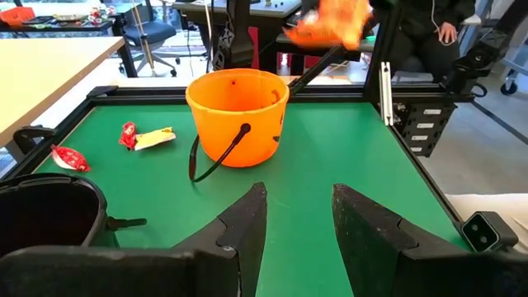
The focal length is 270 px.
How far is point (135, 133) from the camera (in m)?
0.575
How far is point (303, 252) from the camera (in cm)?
36.9
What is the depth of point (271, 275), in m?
0.344
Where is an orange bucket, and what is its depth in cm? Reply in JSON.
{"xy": [237, 97], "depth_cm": 56.3}
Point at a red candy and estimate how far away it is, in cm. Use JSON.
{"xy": [127, 140], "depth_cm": 54.2}
